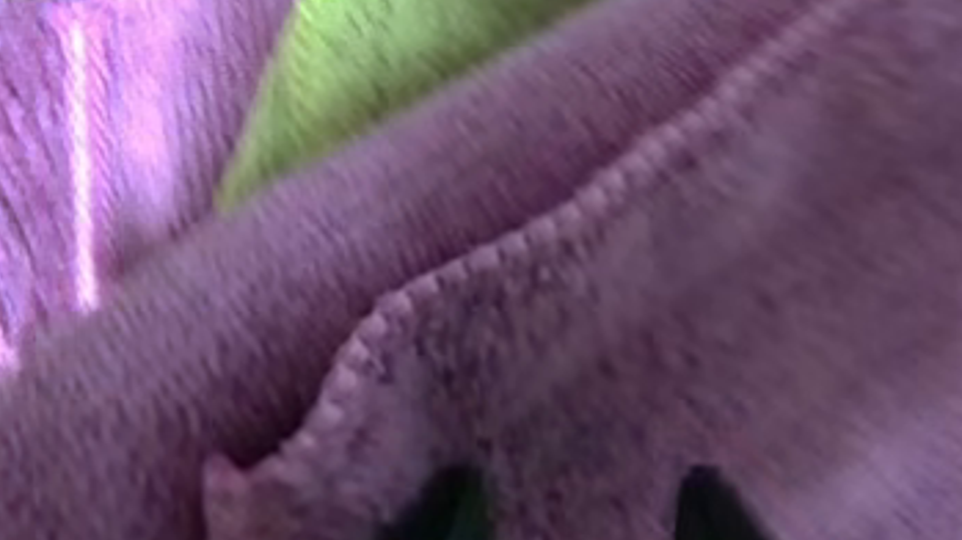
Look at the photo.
- Determine how far the end effector tips are from the cloth at column 64, row 81.
- 4 inches
